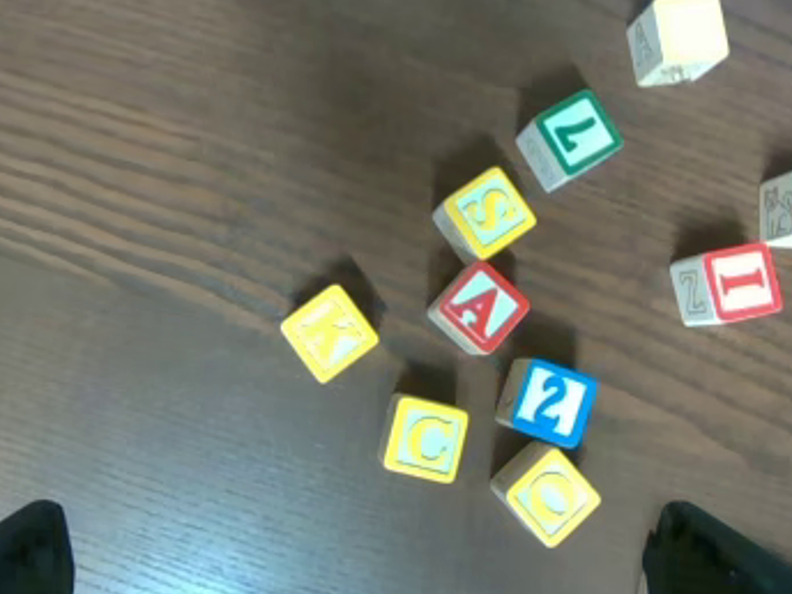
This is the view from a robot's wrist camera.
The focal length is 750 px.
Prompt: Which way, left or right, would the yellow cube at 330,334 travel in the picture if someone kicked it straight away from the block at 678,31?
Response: Left

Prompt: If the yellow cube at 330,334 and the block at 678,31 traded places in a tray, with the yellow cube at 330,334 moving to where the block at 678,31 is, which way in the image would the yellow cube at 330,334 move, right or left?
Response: Right

